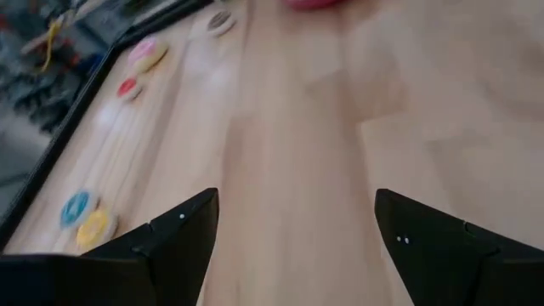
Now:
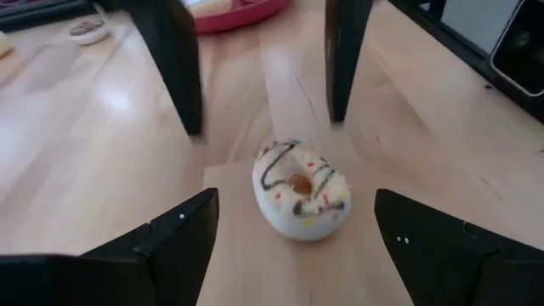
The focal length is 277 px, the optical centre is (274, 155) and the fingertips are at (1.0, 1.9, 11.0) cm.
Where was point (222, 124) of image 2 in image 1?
[362, 85]
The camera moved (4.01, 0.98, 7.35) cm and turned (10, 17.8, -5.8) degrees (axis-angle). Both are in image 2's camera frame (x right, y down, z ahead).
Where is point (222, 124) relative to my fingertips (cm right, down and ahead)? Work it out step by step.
Same point in image 1: (362, 85)
Lens distortion: small
Corrected for the turn = (362, 85) rotated by (-10, -17.8, 5.8) degrees = (276, 141)
Parallax in x = 276 - 222 = 54 px
Pixels from centre = 276 - 274 = 2 px
Depth = (focal length · move right - pixels from centre · move ahead) / parallax = (277 · 4.01 - 2 · 7.35) / 54 = (1110.77 - 14.7) / 54 = 1096.07 / 54 = 20.3 cm
Right of the camera = (x - centre x) · depth / focal length = (222 - 274) · 20.3 / 277 = -3.8 cm
Down from the camera = (y - centre y) · depth / focal length = (124 - 155) · 20.3 / 277 = -2.3 cm
Offset = (right, down, depth) - fingertips = (-3.8, -2.3, 20.3) - (1.0, 1.9, 11.0) = (-4.8, -4.2, 9.3) cm
Between the fingers? no
